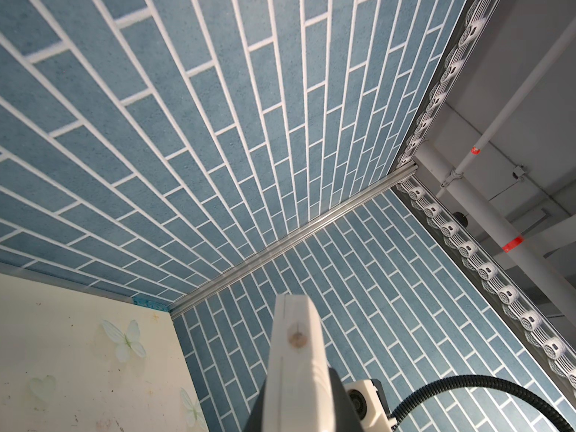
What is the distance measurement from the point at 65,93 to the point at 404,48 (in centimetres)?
50.7

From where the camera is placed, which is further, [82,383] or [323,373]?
[82,383]

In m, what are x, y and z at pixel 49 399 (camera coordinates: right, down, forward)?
(-0.303, 0.218, 0.315)

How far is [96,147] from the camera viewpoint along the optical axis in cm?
33.2

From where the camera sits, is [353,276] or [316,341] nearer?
[316,341]

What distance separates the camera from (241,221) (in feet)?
2.05

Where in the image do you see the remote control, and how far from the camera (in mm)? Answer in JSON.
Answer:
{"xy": [297, 358], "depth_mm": 71}

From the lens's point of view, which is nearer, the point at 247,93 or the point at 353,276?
the point at 247,93

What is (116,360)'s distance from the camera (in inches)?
17.72

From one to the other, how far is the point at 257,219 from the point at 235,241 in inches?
3.53

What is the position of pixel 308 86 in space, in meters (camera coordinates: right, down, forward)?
(0.035, -0.196, 0.423)

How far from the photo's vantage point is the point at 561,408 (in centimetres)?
56.7

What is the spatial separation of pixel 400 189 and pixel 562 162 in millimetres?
2303

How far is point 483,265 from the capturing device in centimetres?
73.8

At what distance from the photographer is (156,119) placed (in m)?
0.34

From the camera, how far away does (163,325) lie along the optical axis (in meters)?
0.66

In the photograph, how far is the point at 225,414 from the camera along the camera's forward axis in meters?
0.66

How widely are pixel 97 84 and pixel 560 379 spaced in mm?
1110
